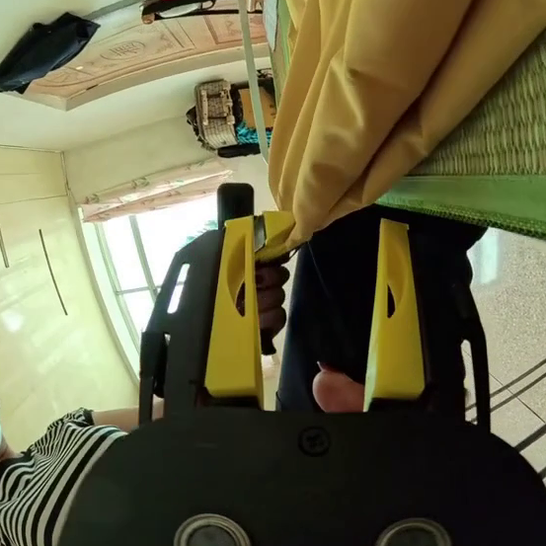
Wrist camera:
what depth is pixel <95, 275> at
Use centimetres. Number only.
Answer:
440
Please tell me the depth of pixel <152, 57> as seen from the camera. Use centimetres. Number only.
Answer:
203
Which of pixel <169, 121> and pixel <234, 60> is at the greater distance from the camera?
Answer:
pixel <169, 121>
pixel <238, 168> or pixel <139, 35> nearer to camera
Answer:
pixel <139, 35>
